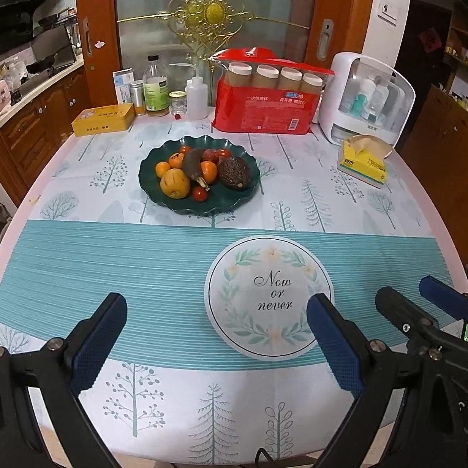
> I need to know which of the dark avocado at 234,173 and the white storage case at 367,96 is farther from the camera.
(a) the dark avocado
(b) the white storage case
b
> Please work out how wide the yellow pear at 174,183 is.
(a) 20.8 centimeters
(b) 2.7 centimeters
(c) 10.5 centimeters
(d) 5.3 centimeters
d
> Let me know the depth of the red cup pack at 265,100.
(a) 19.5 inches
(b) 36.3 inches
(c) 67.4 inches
a
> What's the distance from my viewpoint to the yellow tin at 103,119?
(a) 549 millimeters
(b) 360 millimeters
a
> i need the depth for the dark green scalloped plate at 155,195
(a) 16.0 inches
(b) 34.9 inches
a
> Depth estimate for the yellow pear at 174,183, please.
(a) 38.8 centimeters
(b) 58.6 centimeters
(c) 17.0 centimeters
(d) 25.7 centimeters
a
